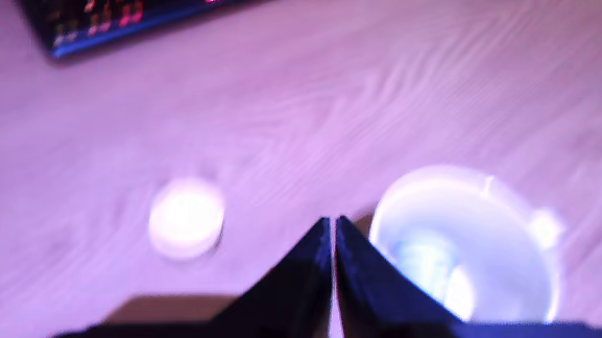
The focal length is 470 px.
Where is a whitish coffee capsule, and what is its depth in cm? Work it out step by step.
Position in the image: (187, 218)
Edges: (150, 214), (222, 223)
Size in pixels = sqrt((222 - 150)^2 + (223 - 214)^2) = 73 px
Physical size: about 3.7 cm
Distance = focal length * physical size / size in pixels = 470 * 3.7 / 73 = 23.8 cm
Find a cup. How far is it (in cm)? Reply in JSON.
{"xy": [466, 254], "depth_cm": 24.9}
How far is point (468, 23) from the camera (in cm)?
43.9
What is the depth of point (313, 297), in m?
0.088
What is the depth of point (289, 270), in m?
0.096
